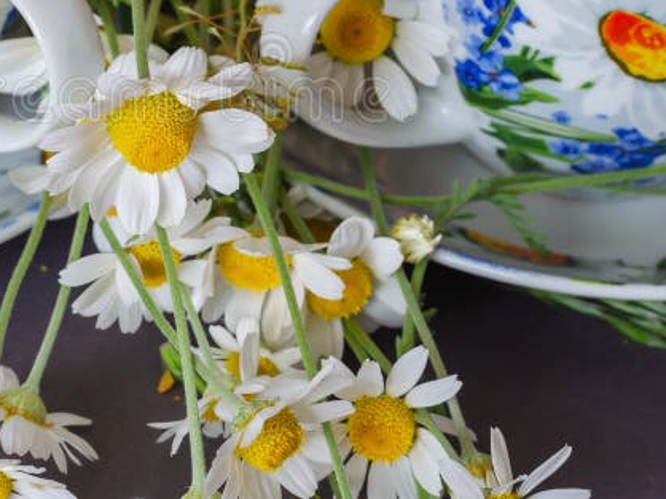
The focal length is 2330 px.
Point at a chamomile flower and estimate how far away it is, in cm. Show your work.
Position in the image: (155, 141)
Edges: (50, 180), (250, 112)
Span in pixels = sqrt((250 - 50)^2 + (180 - 112)^2) = 211 px
Real span ≈ 3.0 cm
Depth = focal length * real span / span in pixels = 2330 * 3.0 / 211 = 33.1 cm
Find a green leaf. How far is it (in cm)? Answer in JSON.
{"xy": [657, 327], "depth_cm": 36.5}
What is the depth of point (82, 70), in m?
0.350
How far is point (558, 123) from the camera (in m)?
0.370
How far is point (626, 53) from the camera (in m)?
0.355
